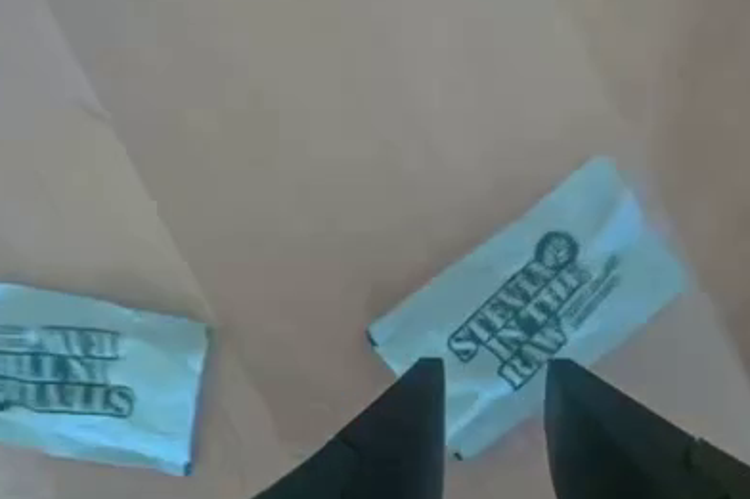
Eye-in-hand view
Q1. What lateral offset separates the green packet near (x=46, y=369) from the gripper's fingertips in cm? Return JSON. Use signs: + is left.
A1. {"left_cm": 8.9}

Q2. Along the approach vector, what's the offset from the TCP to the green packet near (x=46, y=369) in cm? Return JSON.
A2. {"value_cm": 1.7}

